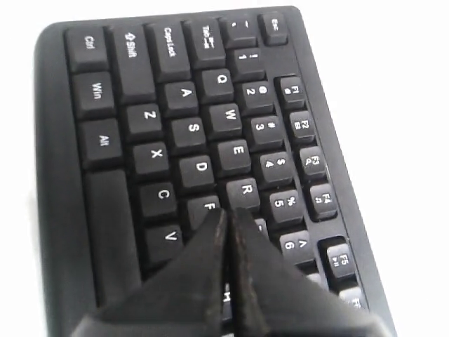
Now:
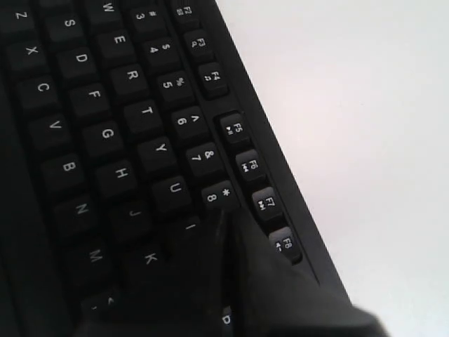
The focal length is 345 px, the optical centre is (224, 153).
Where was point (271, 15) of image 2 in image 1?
[377, 125]
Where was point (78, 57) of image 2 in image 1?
[198, 166]
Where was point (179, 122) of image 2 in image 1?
[287, 247]
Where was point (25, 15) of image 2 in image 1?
[154, 115]
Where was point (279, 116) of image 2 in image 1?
[376, 237]
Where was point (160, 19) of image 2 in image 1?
[278, 131]
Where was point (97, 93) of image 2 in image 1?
[212, 205]
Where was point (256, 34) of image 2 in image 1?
[361, 143]
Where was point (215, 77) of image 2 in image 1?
[326, 200]
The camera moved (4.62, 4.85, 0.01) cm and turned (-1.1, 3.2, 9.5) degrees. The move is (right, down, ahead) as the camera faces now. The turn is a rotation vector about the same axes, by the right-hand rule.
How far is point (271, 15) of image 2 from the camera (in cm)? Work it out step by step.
Match in image 1: (377, 125)
Lens distortion: small
Corrected for the turn = (377, 125) rotated by (1.1, -3.2, -9.5) degrees = (348, 96)
Shift in y = 96 − 15 = 81 px
Pixels from centre = 96 − 153 = -57 px
Depth = (focal length × move down − pixels from centre × move ahead) ÷ shift = (345 × 4.85 − (-57) × 0.01) ÷ 81 = (1673.25 − (-0.57)) ÷ 81 = 1673.82 ÷ 81 = 20.7 cm
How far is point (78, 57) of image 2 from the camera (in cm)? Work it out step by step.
Match in image 1: (198, 166)
Lens distortion: small
Corrected for the turn = (198, 166) rotated by (1.1, -3.2, -9.5) degrees = (181, 165)
Shift in y = 165 − 57 = 108 px
Pixels from centre = 165 − 153 = 12 px
Depth = (focal length × move down − pixels from centre × move ahead) ÷ shift = (345 × 4.85 − 12 × 0.01) ÷ 108 = (1673.25 − 0.12) ÷ 108 = 1673.13 ÷ 108 = 15.5 cm
